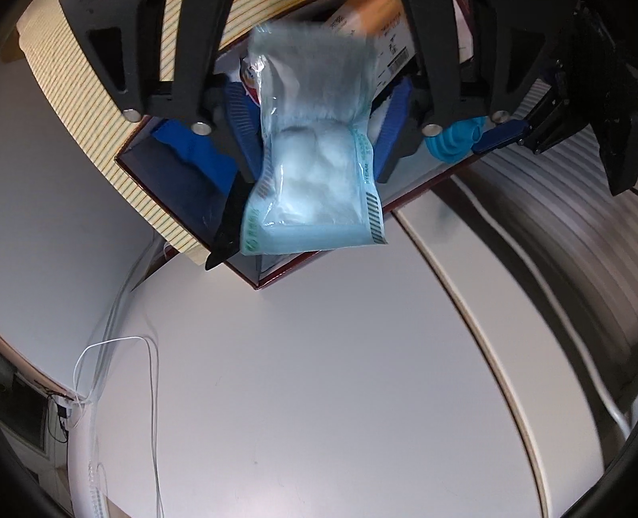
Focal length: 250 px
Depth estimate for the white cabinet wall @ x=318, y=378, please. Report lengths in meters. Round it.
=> Estimated at 0.16 m.
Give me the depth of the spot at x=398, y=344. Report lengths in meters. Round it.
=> That's 0.15 m.
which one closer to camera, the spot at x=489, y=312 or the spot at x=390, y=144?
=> The nearer one is the spot at x=390, y=144.
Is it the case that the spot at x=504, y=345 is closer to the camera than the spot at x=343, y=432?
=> Yes
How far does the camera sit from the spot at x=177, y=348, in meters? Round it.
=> Somewhere near 0.26 m.
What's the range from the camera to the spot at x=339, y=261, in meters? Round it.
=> I'd say 0.23 m.
